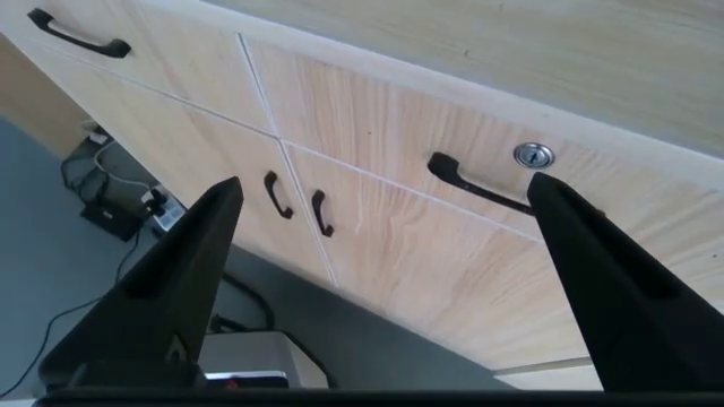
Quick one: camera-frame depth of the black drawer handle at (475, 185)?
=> Approximately 29.5 cm
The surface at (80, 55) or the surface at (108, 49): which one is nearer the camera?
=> The surface at (108, 49)
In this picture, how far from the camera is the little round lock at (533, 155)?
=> Approximately 25.0 cm
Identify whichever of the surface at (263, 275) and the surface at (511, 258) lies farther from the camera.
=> The surface at (263, 275)
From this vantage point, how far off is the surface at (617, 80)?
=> Approximately 22.6 cm
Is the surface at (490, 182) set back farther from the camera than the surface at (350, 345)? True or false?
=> False
